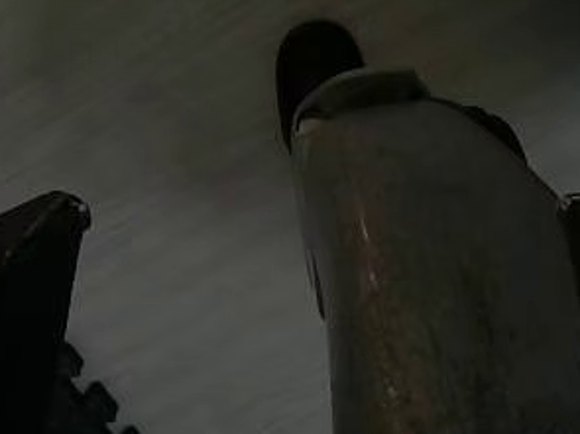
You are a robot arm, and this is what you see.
I want to know how far the spot at pixel (x=134, y=165) is from the spot at pixel (x=488, y=262). Measure in cm. Number only.

50.3

What is the distance between the camera and the spot at pixel (x=134, y=165) in cm? Number only.

63.0

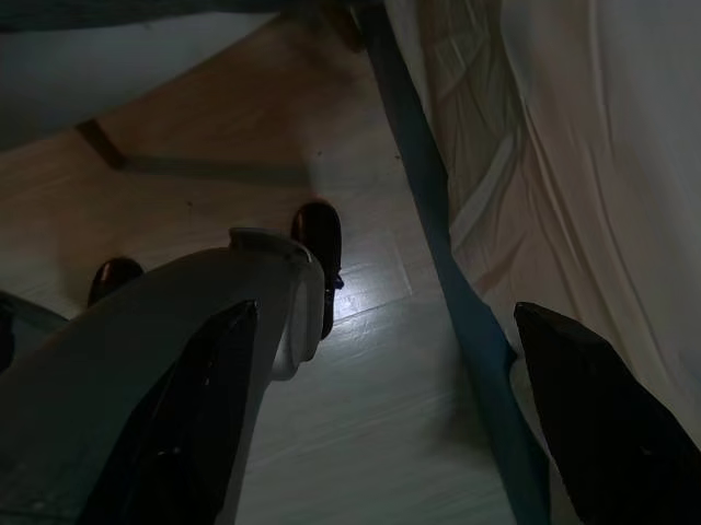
I want to know how far the spot at pixel (x=372, y=419) is from the spot at pixel (x=657, y=411). Measure in cm. Number only.

66.1

What is the distance between the camera and the spot at pixel (x=629, y=269) in cm? Number only.

22.9

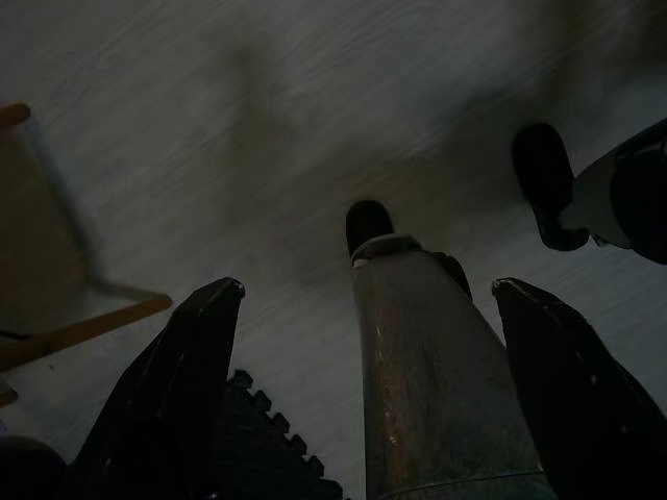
I want to know how far the spot at pixel (x=342, y=104) is from the spot at pixel (x=386, y=110). Measure in cm. Number only.

6.3

What is the distance between the camera and the spot at pixel (x=315, y=55) in cm? Number only.

58.9

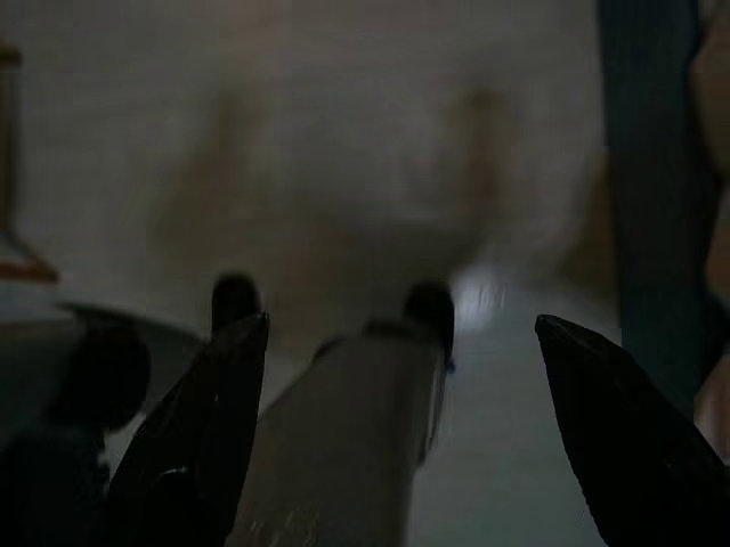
I want to know how far the spot at pixel (x=487, y=176) is from the spot at pixel (x=500, y=247). Measure in cm. Number only.

9.1

What is the distance between the camera and the spot at pixel (x=611, y=386) in cm? Number only.

8.2

